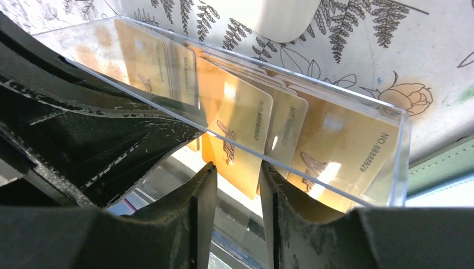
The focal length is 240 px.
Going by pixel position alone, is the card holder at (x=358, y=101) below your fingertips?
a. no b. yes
a
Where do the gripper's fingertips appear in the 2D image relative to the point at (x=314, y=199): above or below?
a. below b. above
b
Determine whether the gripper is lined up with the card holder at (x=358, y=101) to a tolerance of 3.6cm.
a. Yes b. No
b
